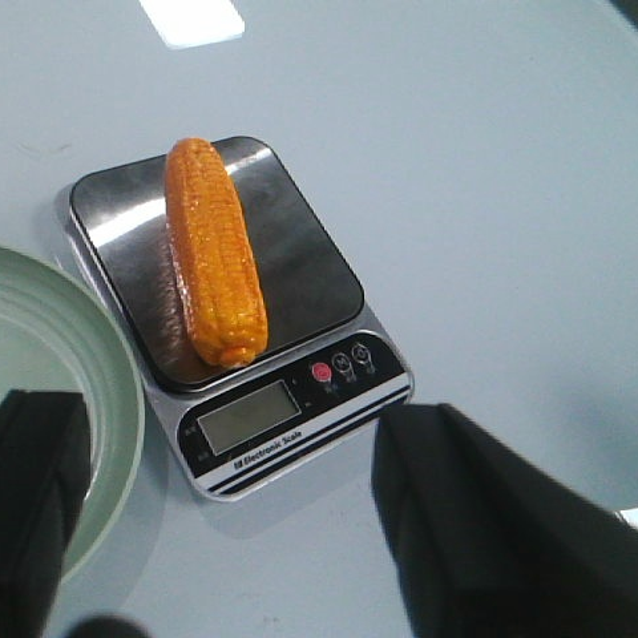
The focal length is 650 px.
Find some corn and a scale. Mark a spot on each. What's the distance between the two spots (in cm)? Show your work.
Corn: pixel (208, 233), depth ~ 32.6 cm
Scale: pixel (243, 425), depth ~ 33.6 cm
Gap in the image plane ~ 10.0 cm
Depth gap = 33.6 - 32.6 = 1.0 cm
Straight-line distance = sqrt(gap in the image plane**2 + depth gap**2) = sqrt(10.0**2 + 1.0**2) = 10.0 cm
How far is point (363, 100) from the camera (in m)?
0.528
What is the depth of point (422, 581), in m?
0.088
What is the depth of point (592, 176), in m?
0.552
